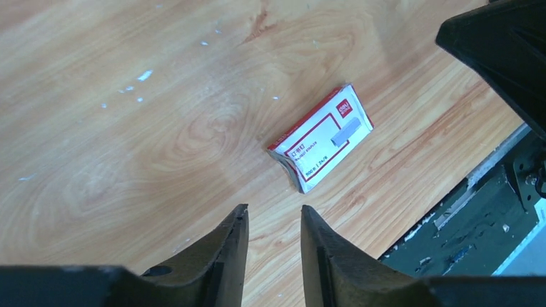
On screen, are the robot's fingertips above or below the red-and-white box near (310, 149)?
Below.
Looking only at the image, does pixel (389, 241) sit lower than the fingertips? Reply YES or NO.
YES.
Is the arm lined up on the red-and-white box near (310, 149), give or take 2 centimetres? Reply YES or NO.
NO.
